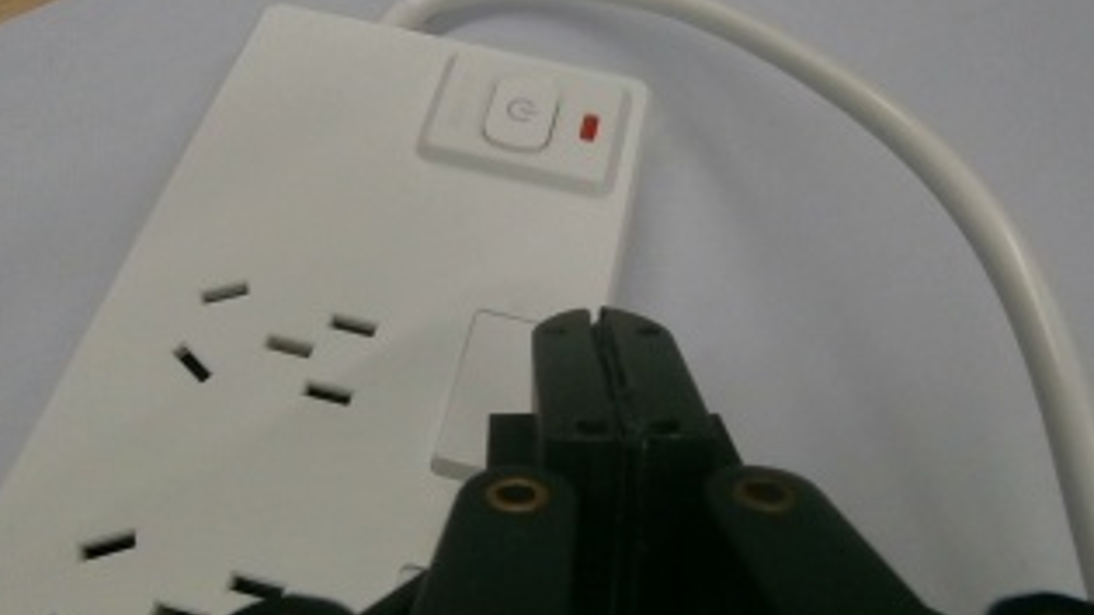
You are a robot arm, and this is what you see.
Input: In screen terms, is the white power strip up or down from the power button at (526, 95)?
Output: down
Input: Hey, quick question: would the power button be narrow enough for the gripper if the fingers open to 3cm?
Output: yes
